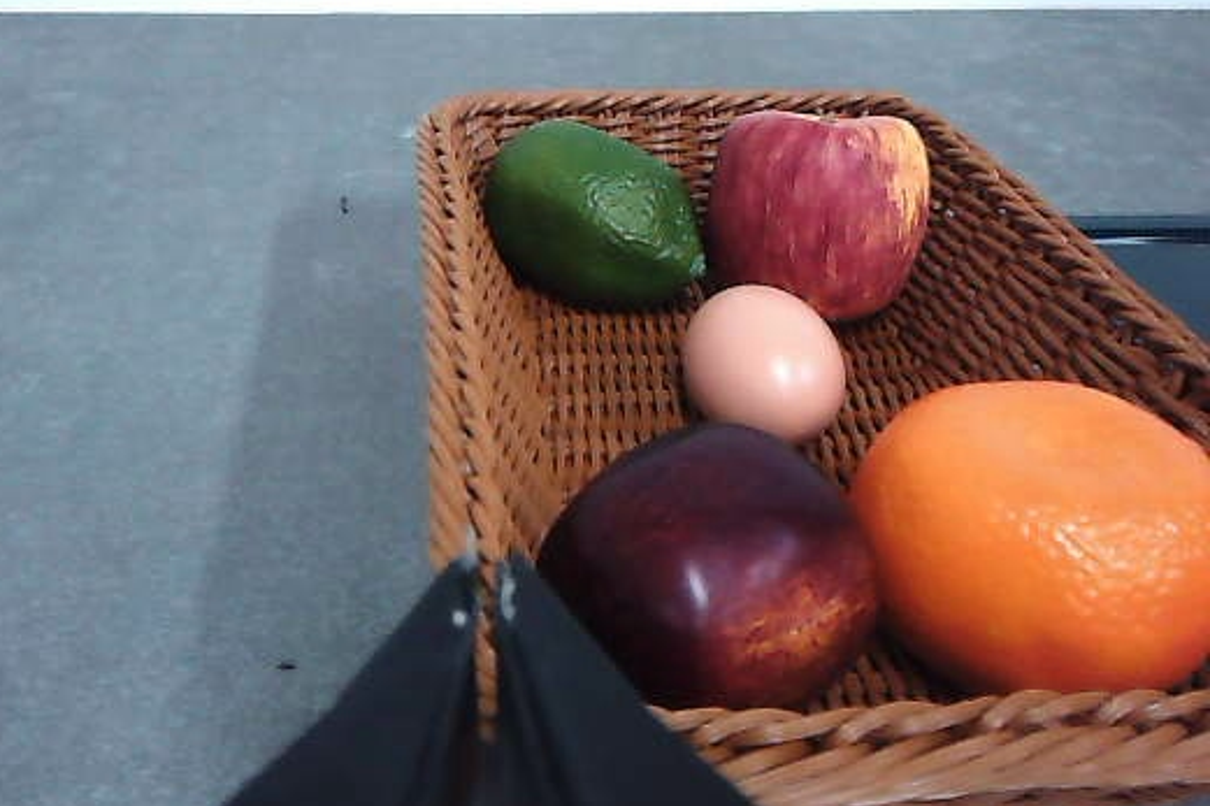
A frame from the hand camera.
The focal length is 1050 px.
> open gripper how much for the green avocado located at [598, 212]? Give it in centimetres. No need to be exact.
It's about 6 centimetres across.
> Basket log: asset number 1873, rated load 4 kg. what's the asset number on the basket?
The basket's asset number is 1873.
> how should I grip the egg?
Gently, low force, close slowly
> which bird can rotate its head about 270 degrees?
Owls can turn their heads about 270 degrees.
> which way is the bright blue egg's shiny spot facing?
The egg isn't blue, it's a pale pinkish-brown, and its shiny spot faces up toward the camera.
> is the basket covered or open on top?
It's open on top, with no cover on it.
